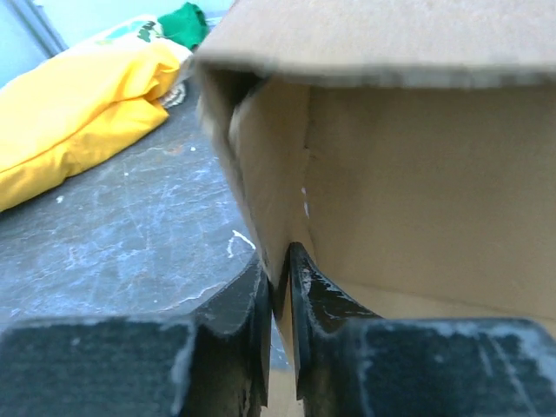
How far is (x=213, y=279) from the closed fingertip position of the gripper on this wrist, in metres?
0.12

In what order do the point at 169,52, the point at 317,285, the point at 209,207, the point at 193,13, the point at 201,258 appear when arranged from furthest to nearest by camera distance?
the point at 193,13, the point at 169,52, the point at 209,207, the point at 201,258, the point at 317,285

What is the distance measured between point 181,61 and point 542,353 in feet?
1.29

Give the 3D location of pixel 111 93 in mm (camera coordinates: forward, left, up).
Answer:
(334, 170, 114)

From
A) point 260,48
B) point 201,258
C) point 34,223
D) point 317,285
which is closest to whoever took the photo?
point 260,48

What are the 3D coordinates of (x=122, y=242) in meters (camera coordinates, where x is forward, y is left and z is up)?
(0.291, 0.139, -0.030)

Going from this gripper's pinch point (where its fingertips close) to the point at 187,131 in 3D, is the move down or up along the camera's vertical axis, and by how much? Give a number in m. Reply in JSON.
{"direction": "up", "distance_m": 0.103}

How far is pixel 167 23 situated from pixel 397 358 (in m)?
0.54

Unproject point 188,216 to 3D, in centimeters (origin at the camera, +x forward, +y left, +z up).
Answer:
(29.6, 8.2, -0.8)

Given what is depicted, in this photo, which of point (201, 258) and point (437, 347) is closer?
point (437, 347)

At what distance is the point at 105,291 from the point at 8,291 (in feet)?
0.31

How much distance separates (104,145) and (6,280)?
0.15 metres

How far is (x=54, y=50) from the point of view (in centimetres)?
58.9

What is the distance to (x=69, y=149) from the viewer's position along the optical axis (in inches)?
12.88

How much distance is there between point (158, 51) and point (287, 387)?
0.34 meters

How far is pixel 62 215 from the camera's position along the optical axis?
0.33 metres

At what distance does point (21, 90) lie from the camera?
37.8 cm

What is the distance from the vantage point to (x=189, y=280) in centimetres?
25.6

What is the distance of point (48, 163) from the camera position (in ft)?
1.04

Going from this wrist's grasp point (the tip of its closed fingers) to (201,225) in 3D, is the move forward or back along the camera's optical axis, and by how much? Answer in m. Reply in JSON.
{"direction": "forward", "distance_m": 0.138}

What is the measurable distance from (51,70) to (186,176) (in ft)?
0.75

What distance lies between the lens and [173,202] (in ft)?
1.02

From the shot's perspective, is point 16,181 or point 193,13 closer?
point 16,181

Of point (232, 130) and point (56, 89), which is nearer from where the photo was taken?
point (232, 130)

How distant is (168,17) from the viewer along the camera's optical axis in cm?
47.3

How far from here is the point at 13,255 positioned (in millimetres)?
304

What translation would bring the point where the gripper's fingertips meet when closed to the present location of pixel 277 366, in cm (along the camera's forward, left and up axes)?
(5.8, 0.1, -7.8)
